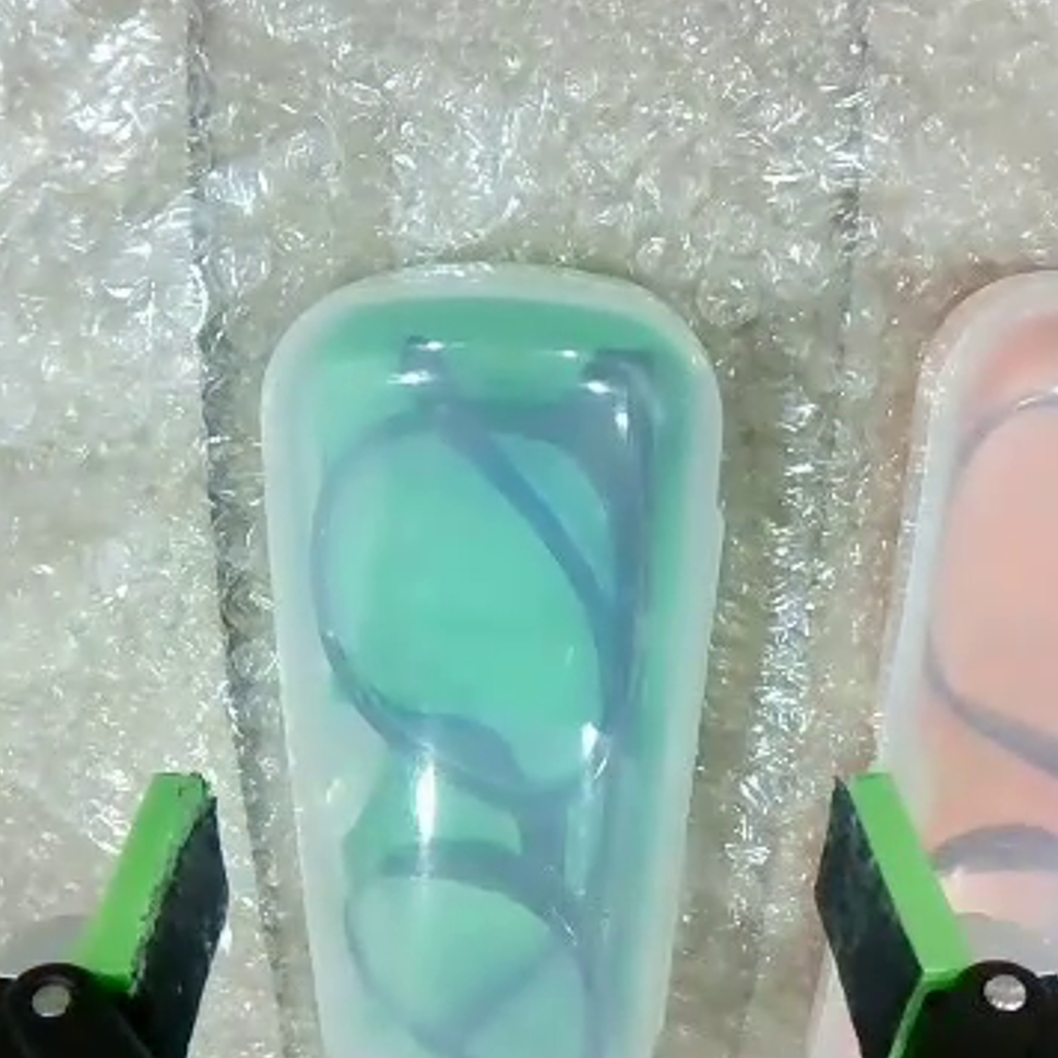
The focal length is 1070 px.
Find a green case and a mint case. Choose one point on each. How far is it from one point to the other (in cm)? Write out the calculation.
Green case: pixel (485, 699), depth ≈ 15.2 cm
Mint case: pixel (485, 551), depth ≈ 14.5 cm
Offset across the image ≈ 2.1 cm
Depth offset = 15.2 − 14.5 = 0.7 cm
Distance = √(offset across the image² + depth offset²) = √(2.1² + 0.7²) = 2.2 cm
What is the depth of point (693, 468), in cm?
14.9
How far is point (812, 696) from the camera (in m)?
0.172
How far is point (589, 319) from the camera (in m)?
0.140
